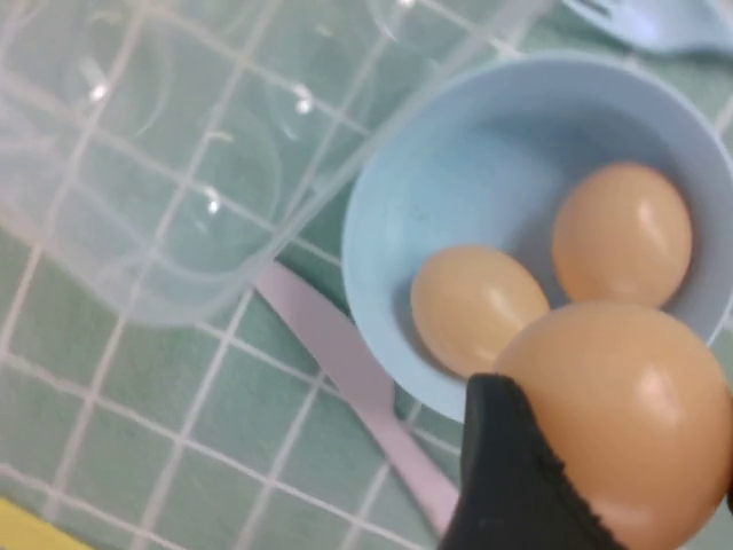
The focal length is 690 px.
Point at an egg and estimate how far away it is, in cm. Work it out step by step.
Position in the image: (474, 297)
Edge pixels: (428, 347), (513, 259)
Span in pixels = sqrt((513 - 428)**2 + (347 - 259)**2) = 122 px
Real span ~ 4.3 cm
Depth = focal length * real span / span in pixels = 690 * 4.3 / 122 = 24.3 cm
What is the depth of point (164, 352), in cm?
28.8
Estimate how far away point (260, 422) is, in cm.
29.0
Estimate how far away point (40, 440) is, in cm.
30.3
